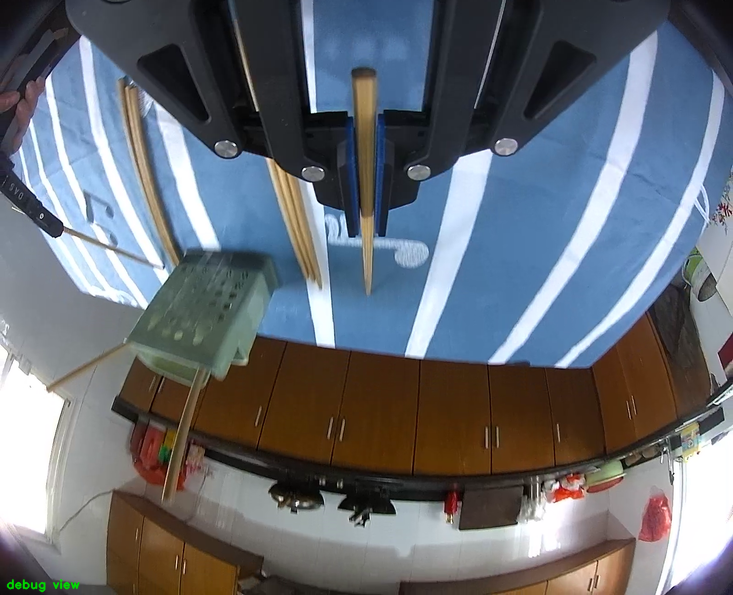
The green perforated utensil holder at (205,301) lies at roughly 249mm from the camera.
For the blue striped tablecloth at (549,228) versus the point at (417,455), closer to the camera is the blue striped tablecloth at (549,228).
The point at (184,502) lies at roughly 1309mm from the camera.
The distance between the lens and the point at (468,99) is 49mm.
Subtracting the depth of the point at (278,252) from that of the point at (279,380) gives 1127mm.
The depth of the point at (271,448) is 1171mm.
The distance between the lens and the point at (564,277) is 252mm.
